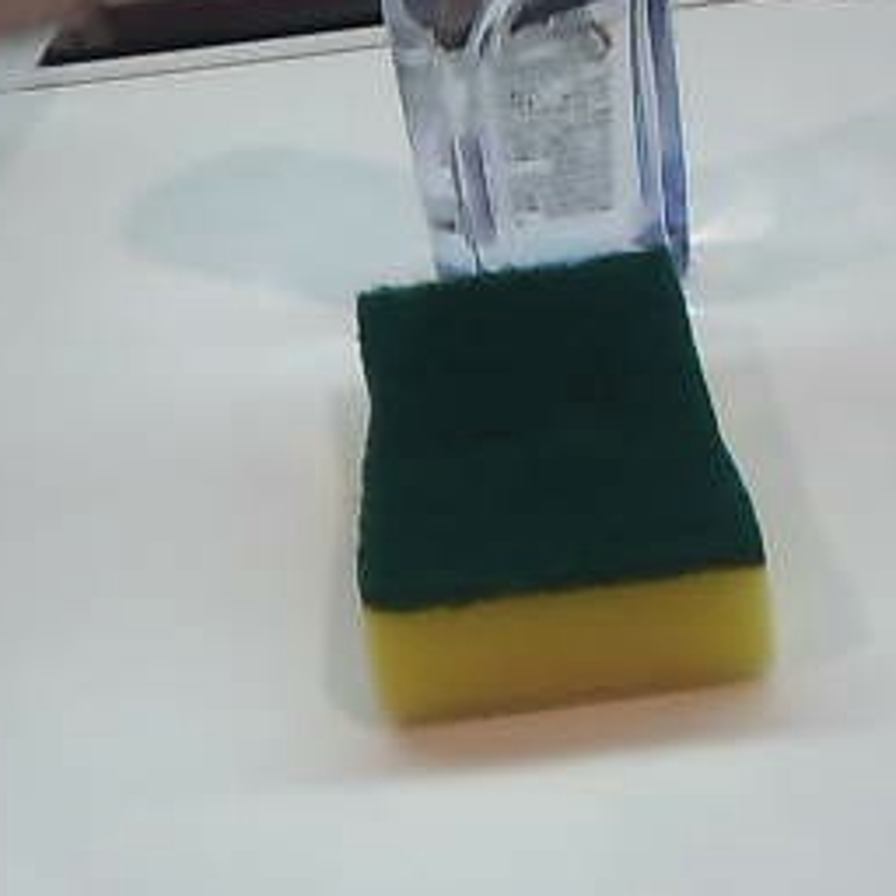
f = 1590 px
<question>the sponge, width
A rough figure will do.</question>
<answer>About 7 cm</answer>
